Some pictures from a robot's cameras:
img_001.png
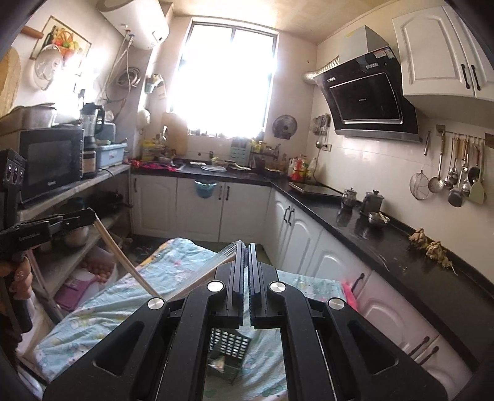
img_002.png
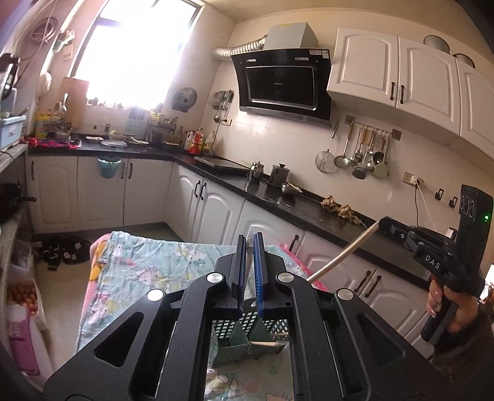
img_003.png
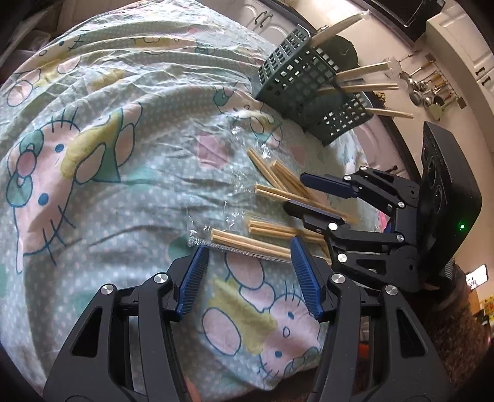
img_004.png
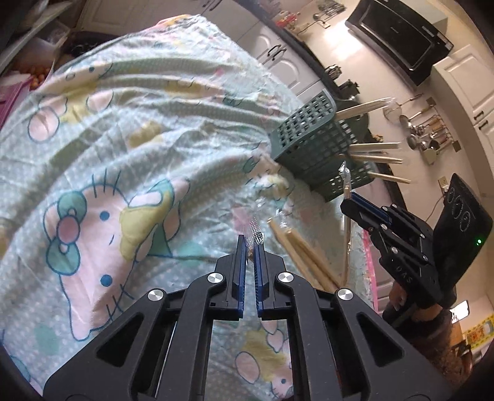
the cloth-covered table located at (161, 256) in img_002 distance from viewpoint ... 0.57 metres
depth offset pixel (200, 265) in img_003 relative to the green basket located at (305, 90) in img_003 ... -0.12 metres
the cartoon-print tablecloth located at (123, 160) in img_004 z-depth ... 0.12 metres
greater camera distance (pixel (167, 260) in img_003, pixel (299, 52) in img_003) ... Pixel (299, 52) in img_003
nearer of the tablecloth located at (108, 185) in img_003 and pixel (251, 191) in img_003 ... The tablecloth located at (108, 185) in img_003
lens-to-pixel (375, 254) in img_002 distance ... 0.64 metres
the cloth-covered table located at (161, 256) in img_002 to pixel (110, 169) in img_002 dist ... 0.88 metres
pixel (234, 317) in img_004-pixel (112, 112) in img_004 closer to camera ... Pixel (234, 317) in img_004
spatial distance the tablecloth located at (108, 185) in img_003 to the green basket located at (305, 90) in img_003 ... 0.25 metres
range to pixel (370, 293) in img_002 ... 0.65 metres
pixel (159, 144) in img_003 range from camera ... 0.12 metres
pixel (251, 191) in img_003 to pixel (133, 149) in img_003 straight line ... 0.10 metres
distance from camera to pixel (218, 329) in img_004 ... 0.11 metres
